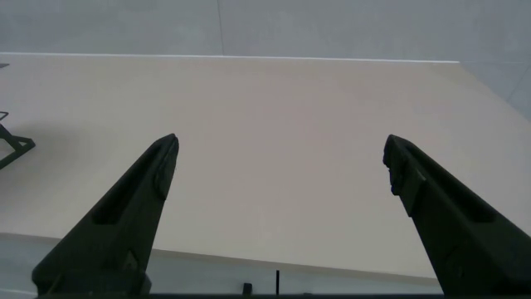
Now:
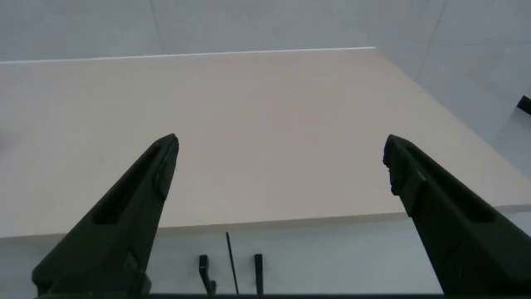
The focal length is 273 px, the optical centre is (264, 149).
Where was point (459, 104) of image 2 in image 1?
out of view
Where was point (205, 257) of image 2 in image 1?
[249, 285]
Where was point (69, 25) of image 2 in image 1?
[138, 22]
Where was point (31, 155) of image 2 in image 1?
[90, 153]
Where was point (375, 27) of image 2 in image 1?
[460, 40]
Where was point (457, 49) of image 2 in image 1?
out of view
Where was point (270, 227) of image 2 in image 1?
[329, 272]
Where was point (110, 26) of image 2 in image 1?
[175, 25]
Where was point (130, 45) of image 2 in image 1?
[192, 44]
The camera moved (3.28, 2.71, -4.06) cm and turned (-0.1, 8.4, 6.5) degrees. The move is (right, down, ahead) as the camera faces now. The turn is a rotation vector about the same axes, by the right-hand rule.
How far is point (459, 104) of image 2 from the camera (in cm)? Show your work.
Match in image 1: out of view, so can't triangulate
Estimated depth ≈ 96.3 cm
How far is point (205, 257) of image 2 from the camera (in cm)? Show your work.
Match in image 1: (249, 285)
Lens distortion: small
With the camera's turn undone = (249, 285) rotated by (0.1, -8.4, -6.5) degrees = (224, 290)
Disparity in y = 290 - 257 = 33 px
Pixels from centre = 290 - 149 = 141 px
Depth = (focal length × move down - pixels from centre × move ahead) / disparity = (273 × 2.71 - 141 × (-4.06)) / 33 = (739.83 - (-572.46)) / 33 = 1312.29 / 33 = 39.8 cm
